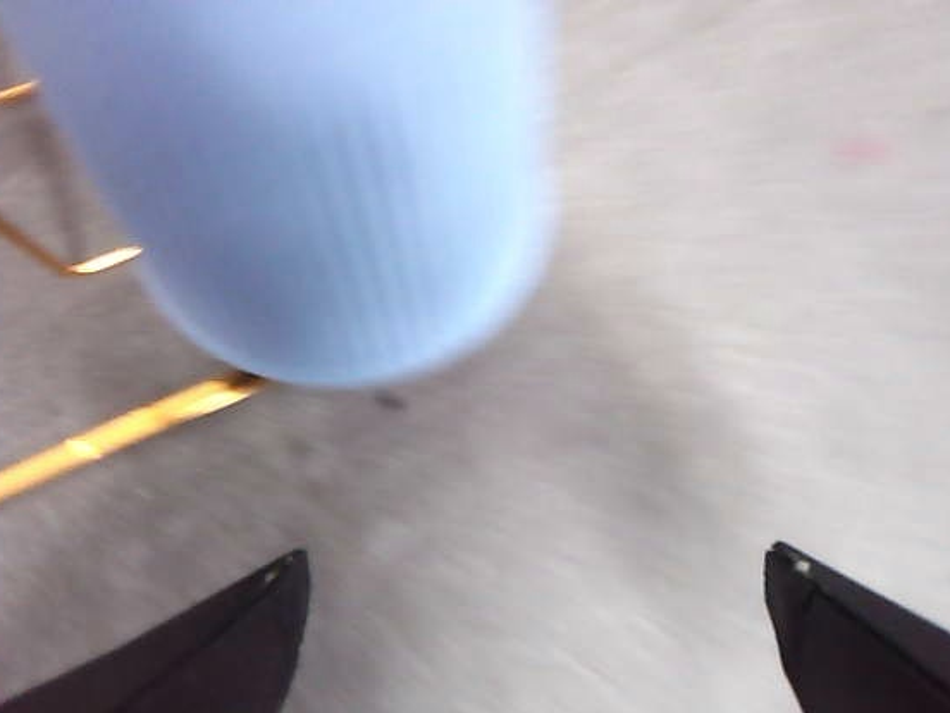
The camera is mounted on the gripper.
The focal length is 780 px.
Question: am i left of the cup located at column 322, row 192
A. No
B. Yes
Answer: A

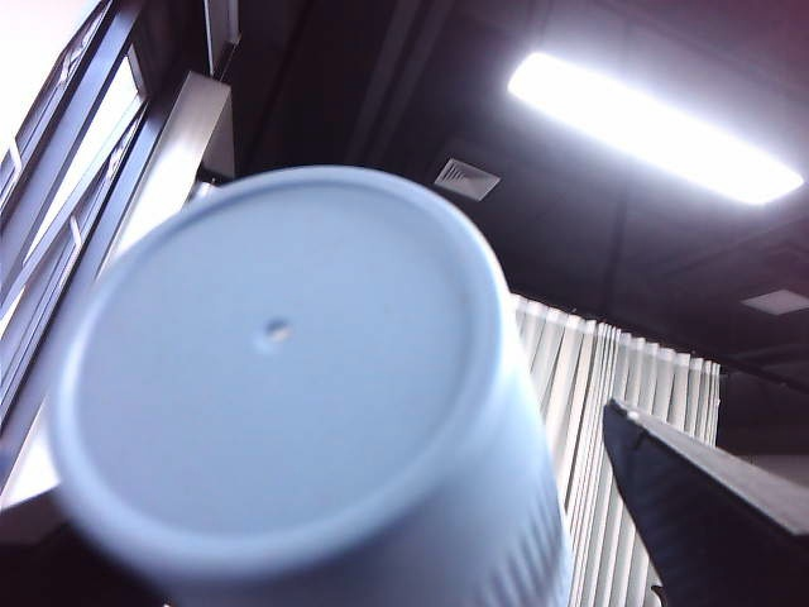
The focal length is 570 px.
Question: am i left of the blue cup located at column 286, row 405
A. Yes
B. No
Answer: B

